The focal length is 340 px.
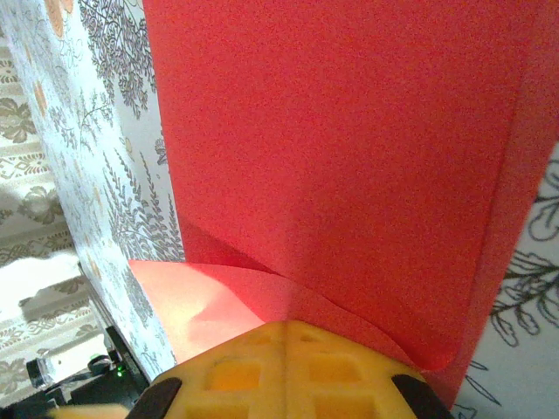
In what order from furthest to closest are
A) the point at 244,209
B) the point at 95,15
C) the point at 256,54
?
the point at 95,15
the point at 244,209
the point at 256,54

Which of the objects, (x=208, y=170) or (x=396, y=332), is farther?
(x=208, y=170)

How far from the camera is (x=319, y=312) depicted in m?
0.081

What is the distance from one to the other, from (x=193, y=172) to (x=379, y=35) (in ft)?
0.242

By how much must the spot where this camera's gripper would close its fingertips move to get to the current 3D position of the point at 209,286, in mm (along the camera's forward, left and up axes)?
(16, 25, 11)

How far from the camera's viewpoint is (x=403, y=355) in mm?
66

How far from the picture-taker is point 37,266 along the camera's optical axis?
590mm

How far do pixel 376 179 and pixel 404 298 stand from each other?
0.022 m

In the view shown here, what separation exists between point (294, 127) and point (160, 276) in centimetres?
7.3

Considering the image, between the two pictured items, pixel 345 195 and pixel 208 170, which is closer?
pixel 345 195

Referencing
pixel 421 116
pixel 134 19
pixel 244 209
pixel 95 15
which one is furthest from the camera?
pixel 95 15

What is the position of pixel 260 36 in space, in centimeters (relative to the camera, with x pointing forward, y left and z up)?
(6.9, 0.4, 3.5)

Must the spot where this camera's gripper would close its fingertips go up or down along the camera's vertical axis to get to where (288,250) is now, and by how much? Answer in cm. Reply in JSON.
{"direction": "up", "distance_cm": 2.5}

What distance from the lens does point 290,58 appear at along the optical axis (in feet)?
0.213

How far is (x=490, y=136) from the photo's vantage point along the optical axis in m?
0.043

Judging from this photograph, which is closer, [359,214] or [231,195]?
[359,214]

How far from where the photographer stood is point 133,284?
25.7cm

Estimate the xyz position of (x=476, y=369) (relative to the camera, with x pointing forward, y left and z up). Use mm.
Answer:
(55, -32, -26)

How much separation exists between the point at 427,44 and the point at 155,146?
0.378ft

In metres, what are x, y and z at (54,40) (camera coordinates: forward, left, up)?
(0.223, 0.151, 0.112)

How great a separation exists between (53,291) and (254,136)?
693 mm

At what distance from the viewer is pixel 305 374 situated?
0.210ft

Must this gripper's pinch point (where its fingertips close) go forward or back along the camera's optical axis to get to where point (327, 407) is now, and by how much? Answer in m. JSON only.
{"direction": "back", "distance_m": 0.036}

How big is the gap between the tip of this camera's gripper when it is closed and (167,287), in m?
0.046

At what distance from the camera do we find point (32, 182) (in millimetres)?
561

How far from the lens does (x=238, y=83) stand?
0.079 metres
